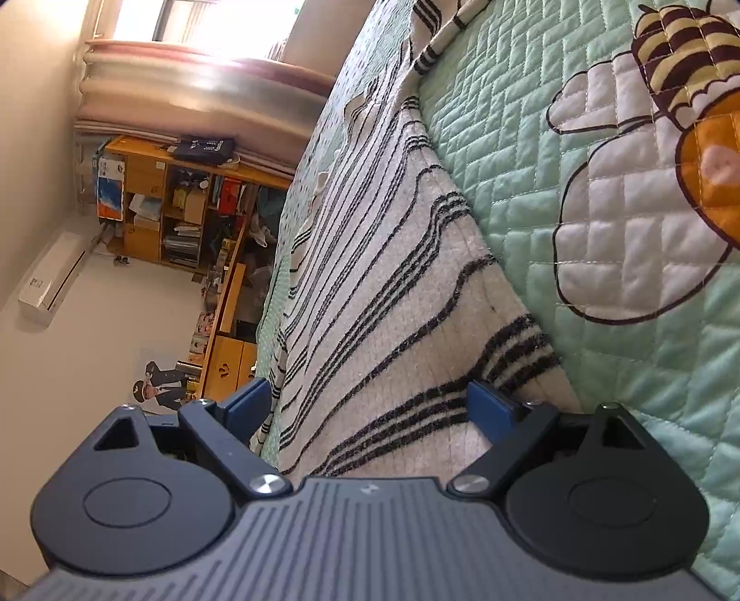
**Question:** Is it the spot at pixel <265, 440> or the spot at pixel <268, 214> that's farther from the camera?
**Answer:** The spot at pixel <268, 214>

**Question:** Is it the spot at pixel <172, 115> or the spot at pixel <563, 161> that's farther from the camera?
**Answer:** The spot at pixel <172, 115>

**Question:** Is it the spot at pixel <165, 315> or the spot at pixel <586, 45> that's farther from the camera?
**Answer:** The spot at pixel <165, 315>

**Question:** For this image, is the spot at pixel <134, 97> less than 100 centimetres away from the camera?
**Answer:** Nope

